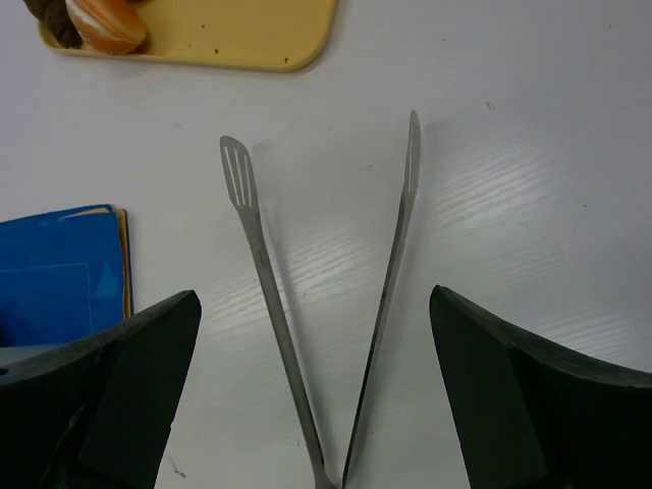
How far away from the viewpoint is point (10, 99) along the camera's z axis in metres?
0.414

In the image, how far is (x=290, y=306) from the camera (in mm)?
307

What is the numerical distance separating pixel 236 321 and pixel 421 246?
0.155 meters

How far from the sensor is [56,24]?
0.368 metres

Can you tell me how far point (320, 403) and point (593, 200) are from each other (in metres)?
0.230

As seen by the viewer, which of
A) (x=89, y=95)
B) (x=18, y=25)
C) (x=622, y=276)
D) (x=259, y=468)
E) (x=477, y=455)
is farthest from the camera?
(x=18, y=25)

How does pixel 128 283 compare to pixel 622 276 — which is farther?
pixel 128 283

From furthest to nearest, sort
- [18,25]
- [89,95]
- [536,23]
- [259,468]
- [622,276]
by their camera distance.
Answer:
1. [18,25]
2. [89,95]
3. [259,468]
4. [536,23]
5. [622,276]

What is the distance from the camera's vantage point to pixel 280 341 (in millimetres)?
307

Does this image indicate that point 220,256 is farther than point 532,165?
Yes

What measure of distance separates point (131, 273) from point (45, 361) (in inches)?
11.46

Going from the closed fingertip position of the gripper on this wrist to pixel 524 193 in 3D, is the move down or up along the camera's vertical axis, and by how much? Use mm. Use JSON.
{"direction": "up", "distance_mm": 55}

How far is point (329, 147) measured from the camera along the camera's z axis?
1.003 feet

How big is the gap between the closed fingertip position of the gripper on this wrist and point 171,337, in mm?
51

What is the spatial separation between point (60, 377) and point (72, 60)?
1.410 feet

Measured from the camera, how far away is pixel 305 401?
298 millimetres

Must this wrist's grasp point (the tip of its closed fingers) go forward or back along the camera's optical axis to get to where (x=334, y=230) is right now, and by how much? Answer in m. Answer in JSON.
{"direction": "forward", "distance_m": 0.152}

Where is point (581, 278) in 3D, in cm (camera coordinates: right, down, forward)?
(15.9, 2.0, 25.0)

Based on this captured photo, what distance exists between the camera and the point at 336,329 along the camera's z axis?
296 millimetres

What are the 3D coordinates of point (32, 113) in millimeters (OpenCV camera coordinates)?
(-300, -136, 404)

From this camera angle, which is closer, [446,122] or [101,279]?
[446,122]

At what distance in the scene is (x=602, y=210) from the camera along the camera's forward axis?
0.249m

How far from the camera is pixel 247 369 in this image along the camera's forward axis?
1.035 ft

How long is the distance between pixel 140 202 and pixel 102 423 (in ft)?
0.996

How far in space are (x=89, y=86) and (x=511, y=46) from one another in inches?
14.67

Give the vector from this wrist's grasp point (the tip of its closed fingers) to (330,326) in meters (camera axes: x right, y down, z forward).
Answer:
(0.007, 0.039, 0.148)

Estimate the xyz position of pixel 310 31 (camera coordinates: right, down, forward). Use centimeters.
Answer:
(-1.4, -17.1, 31.6)
